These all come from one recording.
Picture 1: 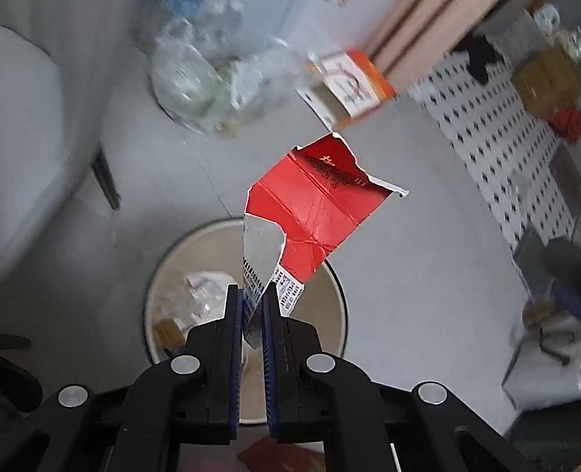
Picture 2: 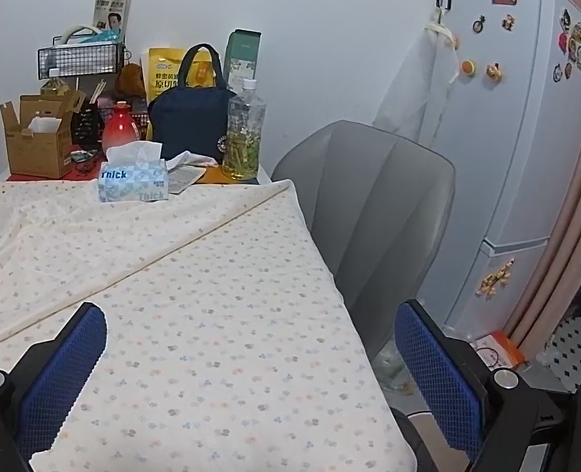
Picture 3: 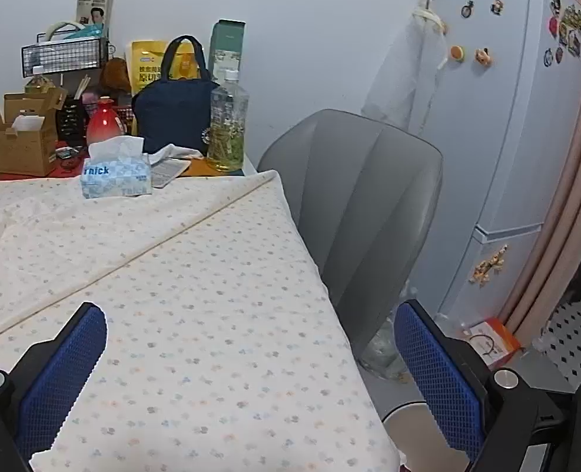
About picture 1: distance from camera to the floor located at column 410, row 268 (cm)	106.9
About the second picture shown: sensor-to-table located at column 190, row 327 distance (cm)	42.2
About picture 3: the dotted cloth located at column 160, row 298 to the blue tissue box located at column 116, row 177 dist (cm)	29.6
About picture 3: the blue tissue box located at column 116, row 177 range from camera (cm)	61.5
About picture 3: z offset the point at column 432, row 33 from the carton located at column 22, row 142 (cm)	50.3
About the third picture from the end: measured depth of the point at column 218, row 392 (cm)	7.4
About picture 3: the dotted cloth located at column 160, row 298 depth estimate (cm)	45.0
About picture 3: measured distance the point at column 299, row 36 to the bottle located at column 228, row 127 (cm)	58.2
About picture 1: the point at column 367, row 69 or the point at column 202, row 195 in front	point at column 202, row 195
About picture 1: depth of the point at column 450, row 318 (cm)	108.5
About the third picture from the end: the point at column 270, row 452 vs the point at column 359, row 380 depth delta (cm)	57.2
